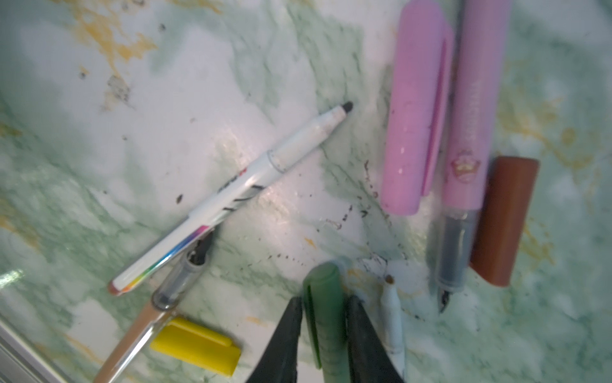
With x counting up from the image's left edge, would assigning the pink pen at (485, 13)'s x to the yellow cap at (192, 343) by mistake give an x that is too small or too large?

too large

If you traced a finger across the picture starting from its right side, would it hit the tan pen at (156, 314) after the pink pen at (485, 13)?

yes

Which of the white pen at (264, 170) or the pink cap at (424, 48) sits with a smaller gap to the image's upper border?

the pink cap

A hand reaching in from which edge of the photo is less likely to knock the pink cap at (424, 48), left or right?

left

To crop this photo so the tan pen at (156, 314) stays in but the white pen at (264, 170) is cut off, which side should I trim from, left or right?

right

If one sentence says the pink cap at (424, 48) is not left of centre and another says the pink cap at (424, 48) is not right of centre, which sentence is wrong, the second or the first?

the second

